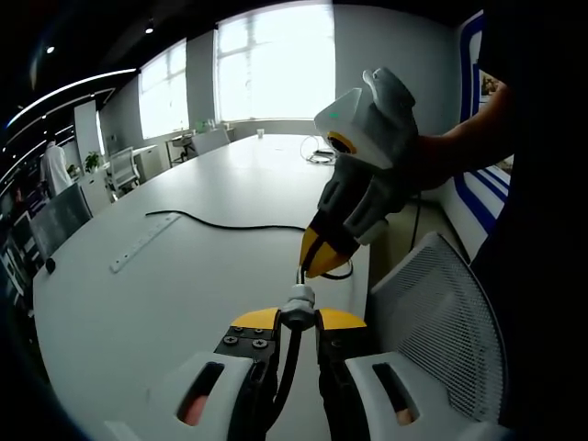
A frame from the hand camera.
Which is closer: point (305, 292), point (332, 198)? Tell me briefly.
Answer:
Of point (305, 292) and point (332, 198), nearest the camera position is point (305, 292).
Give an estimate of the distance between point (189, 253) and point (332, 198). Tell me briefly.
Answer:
The distance of point (189, 253) from point (332, 198) is about 15.0 in.
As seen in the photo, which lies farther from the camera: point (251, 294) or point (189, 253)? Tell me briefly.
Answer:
Between point (251, 294) and point (189, 253), the more distant from the lens is point (189, 253).
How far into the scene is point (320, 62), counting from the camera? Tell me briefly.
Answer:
Seen from the camera, point (320, 62) lies at a depth of 72.5 in.
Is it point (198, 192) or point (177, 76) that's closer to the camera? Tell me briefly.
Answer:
From the camera's viewpoint, the closer of point (198, 192) and point (177, 76) is point (198, 192).
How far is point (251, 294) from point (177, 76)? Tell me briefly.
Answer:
The direct distance between point (251, 294) and point (177, 76) works out to 167.7 in.
